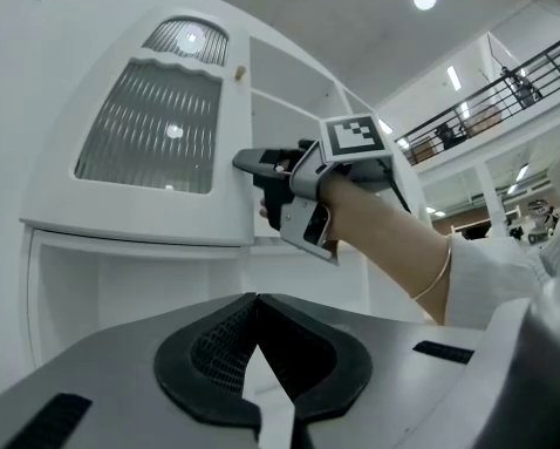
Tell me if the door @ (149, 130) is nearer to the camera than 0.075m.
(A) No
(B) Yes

(A)

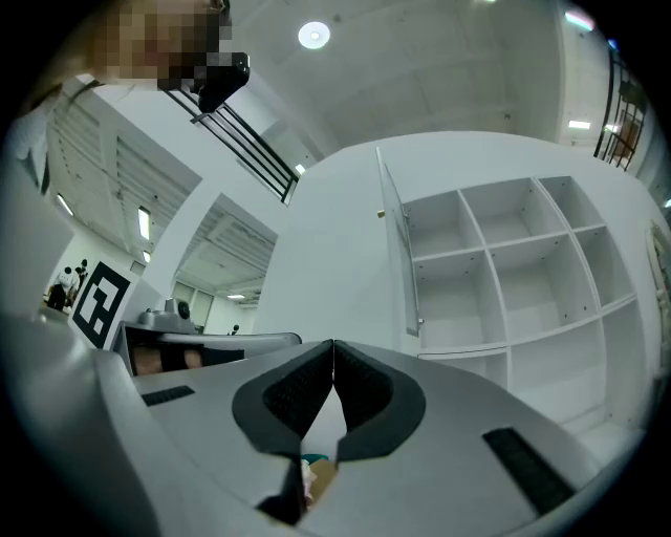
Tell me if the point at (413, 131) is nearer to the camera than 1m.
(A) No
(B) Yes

(A)

